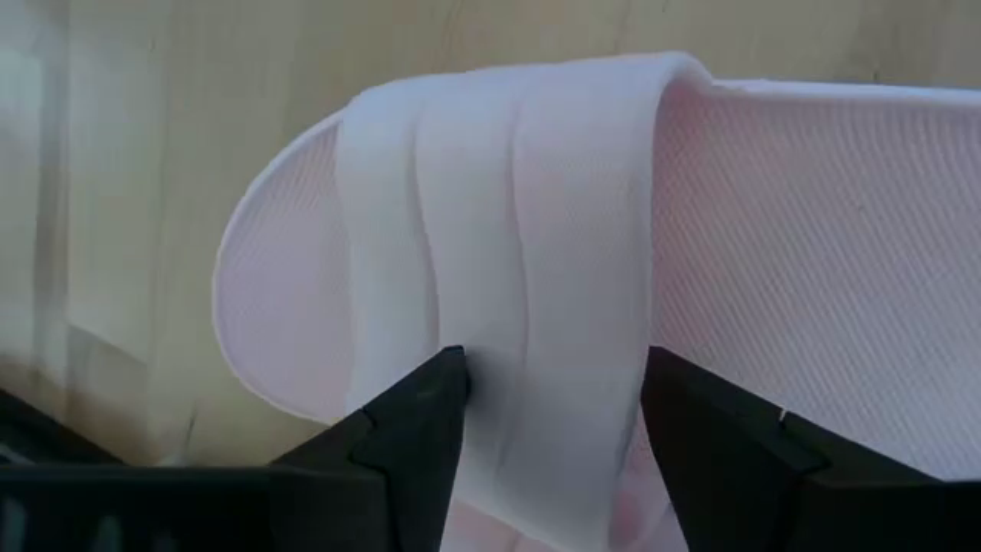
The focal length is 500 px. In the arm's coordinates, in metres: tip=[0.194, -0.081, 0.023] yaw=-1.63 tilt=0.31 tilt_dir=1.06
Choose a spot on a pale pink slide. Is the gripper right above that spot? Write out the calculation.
Pale pink slide: pixel (560, 215)
Where the gripper would land: (541, 367)
Error right in the picture: about 0.004 m
Error up in the picture: about 0.034 m
Picture right, in the arm's axes = (cos(yaw), sin(yaw)) = (cos(-1.63), sin(-1.63)) = (-0.059, -0.998)
Picture up, in the arm's axes = (-sin(yaw), cos(yaw)) = (0.998, -0.059)
Move = error right * picture right + error up * picture up = 0.004 * (-0.059, -0.998) + 0.034 * (0.998, -0.059) = (0.034, -0.006) m
Target = tip + move = (0.194, -0.081) + (0.034, -0.006) = (0.228, -0.087) m
Length of the move = sqrt(0.034^2 + (-0.006)^2) = 0.035 m
Lined up (within 0.02 m)? 0.035 >= 0.02, so no
